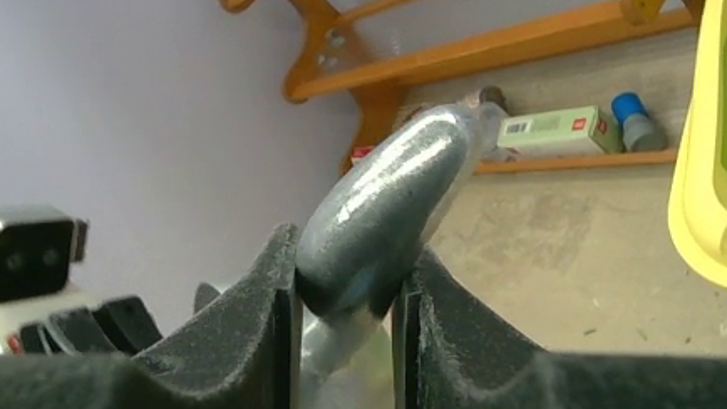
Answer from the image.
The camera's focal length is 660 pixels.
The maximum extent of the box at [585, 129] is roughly 12.0 centimeters.
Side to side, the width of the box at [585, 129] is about 4.2 centimeters.
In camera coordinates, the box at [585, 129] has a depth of 59.8 centimeters.
